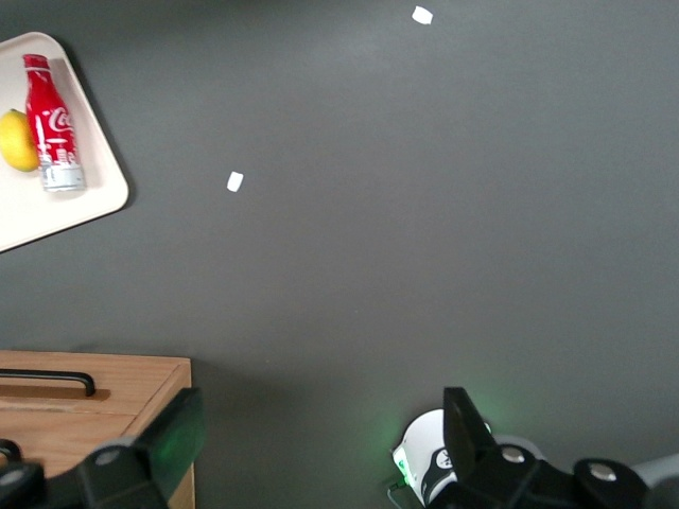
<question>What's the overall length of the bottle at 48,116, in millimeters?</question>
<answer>190 mm</answer>
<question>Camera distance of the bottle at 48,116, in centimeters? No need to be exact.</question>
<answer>57 cm</answer>
